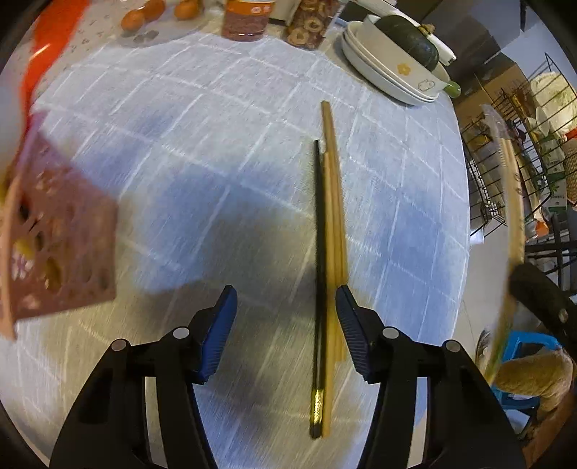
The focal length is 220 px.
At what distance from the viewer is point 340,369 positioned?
0.146 metres

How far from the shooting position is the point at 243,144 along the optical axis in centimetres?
16.1

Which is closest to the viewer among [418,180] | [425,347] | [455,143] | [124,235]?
[425,347]

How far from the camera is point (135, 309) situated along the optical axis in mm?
114

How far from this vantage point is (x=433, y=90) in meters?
0.203

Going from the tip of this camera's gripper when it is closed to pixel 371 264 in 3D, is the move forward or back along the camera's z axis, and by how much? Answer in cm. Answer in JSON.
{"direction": "forward", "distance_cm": 4.4}

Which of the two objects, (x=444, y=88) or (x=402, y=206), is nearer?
(x=402, y=206)

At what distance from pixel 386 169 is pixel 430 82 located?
0.500ft

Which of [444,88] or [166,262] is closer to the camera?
[166,262]

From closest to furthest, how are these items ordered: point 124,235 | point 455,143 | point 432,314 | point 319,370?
point 124,235
point 319,370
point 432,314
point 455,143

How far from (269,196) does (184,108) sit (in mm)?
109

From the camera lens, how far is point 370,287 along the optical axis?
0.169 m

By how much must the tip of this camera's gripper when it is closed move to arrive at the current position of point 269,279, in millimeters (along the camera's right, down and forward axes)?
(-13, -6, 16)

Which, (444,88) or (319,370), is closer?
(319,370)

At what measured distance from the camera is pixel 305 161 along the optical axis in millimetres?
175

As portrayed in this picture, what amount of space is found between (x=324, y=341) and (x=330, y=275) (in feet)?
0.162

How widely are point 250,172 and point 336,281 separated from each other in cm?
10.2

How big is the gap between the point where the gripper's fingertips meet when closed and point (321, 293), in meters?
0.035

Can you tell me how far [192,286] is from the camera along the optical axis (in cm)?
13.0

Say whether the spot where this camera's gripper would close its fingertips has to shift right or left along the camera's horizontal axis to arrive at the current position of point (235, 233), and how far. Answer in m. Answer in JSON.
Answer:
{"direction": "left", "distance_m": 0.035}

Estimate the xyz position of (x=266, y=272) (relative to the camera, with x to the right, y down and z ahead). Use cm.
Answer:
(-1.5, 2.4, 14.7)

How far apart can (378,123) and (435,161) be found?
0.342 ft

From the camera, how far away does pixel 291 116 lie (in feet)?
0.594

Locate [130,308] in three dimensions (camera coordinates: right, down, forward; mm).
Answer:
(-103, 48, 113)

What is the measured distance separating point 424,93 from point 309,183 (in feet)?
0.745

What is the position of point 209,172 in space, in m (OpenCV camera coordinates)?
(-0.057, -0.046, 0.149)

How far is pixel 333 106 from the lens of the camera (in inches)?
7.90
